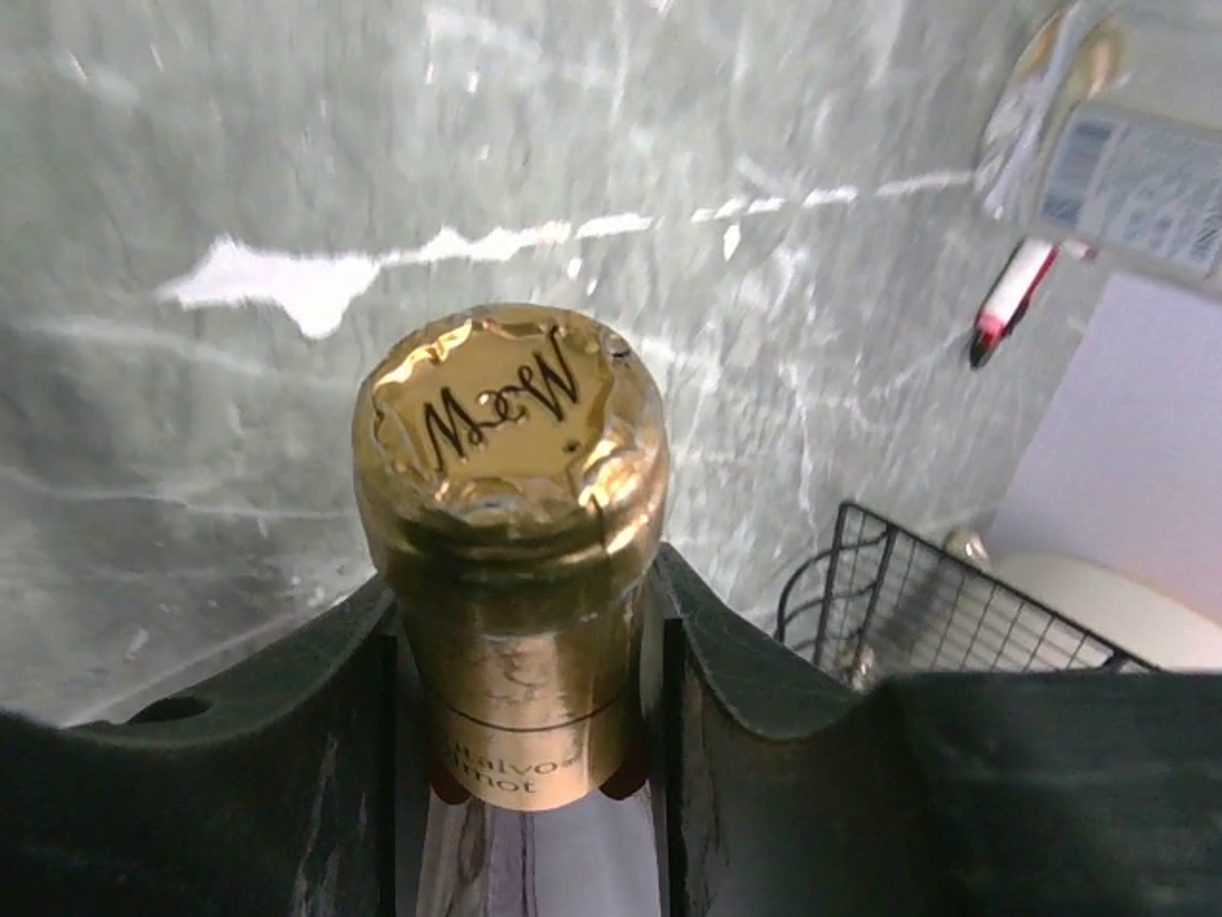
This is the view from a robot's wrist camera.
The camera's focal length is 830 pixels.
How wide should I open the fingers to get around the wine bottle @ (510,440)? 29 mm
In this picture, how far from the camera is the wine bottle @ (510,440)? 81 mm
